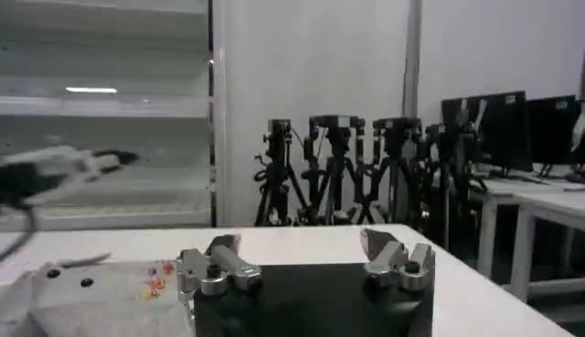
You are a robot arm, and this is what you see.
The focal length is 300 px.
Question: Give me the depth of the surface at x=408, y=144. (Unit: feet) Number only.
Answer: 4.5

Question: Give me the depth of the surface at x=234, y=28. (Unit: feet) Number only.
Answer: 5.1

Question: Give me the depth of the surface at x=461, y=117. (Unit: feet) Number only.
Answer: 5.3

Question: Give me the depth of the surface at x=282, y=78. (Unit: feet) Number only.
Answer: 5.4

Question: Give me the depth of the surface at x=115, y=202. (Unit: feet) Number only.
Answer: 3.8

